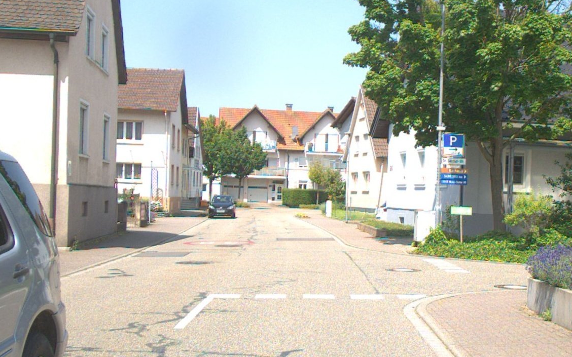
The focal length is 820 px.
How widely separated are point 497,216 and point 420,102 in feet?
14.7

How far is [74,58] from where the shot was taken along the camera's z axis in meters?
22.3

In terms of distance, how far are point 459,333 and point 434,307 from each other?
222 centimetres

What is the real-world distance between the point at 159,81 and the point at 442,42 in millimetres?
34181

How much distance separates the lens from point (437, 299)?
39.5 feet

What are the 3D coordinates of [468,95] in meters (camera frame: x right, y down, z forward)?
(5.26, -2.28, 23.42)

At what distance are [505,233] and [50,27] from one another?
14.2m

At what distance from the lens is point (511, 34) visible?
20.3 metres

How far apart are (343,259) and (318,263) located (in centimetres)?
159

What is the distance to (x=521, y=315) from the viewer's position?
10.3 m

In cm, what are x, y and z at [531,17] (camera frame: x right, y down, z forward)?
(623, -391, 2050)

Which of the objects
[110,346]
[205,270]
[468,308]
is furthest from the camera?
[205,270]

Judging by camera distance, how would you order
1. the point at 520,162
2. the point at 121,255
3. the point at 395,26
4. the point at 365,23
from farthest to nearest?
the point at 520,162 > the point at 395,26 > the point at 365,23 > the point at 121,255

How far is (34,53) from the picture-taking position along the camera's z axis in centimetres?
2161

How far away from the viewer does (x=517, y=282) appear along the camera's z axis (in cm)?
1521

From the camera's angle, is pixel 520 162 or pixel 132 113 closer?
pixel 520 162

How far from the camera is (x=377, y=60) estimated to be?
957 inches

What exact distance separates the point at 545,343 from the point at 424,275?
7.91 metres

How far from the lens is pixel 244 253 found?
21.8 meters

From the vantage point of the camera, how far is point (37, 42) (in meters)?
21.6

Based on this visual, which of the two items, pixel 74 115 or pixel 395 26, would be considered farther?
pixel 395 26

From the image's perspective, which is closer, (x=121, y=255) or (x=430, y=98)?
(x=121, y=255)

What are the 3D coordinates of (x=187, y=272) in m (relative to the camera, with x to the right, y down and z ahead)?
(-1.98, 1.81, 16.65)
